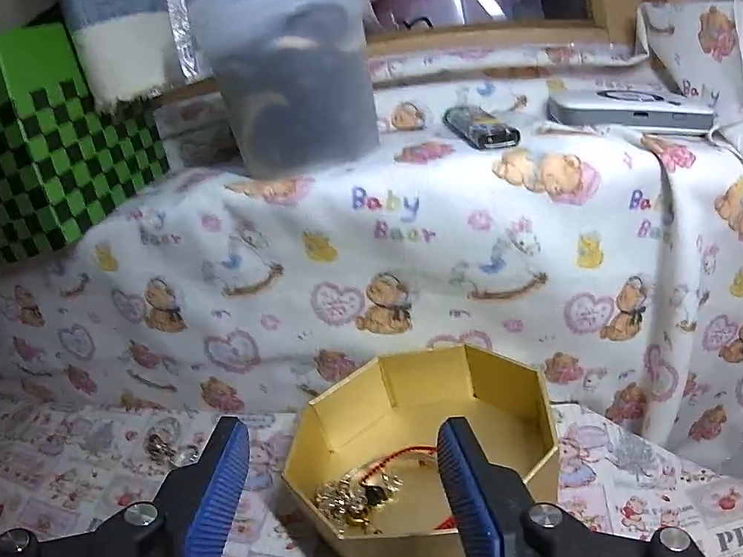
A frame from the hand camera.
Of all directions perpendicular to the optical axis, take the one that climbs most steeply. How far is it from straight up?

Roughly 26 deg

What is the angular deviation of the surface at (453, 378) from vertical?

Roughly 2 deg

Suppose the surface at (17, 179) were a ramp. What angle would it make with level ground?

Roughly 86 deg

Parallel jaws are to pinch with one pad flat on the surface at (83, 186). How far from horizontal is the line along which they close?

Roughly 0 deg

